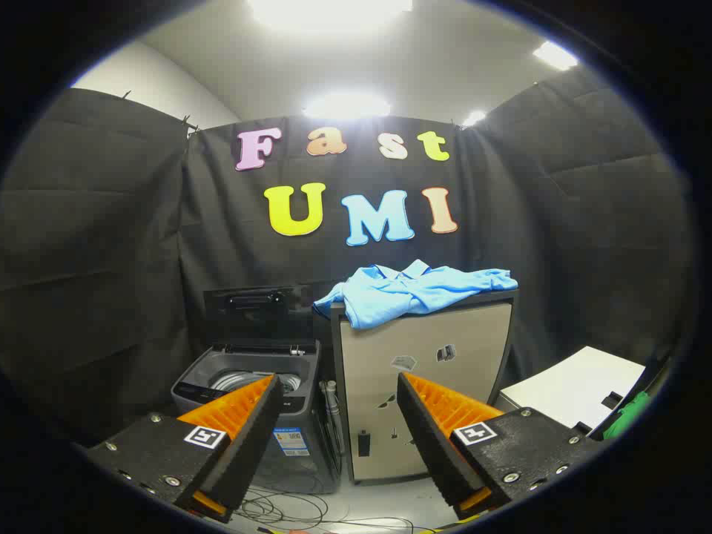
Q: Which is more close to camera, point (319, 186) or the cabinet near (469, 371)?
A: cabinet near (469, 371)
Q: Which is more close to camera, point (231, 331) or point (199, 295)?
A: point (231, 331)
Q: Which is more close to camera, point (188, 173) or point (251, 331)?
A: point (251, 331)
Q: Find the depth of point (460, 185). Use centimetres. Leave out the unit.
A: 133.1
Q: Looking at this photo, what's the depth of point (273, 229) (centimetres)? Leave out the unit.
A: 118.1
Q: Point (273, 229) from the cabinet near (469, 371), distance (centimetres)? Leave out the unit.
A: 110.7
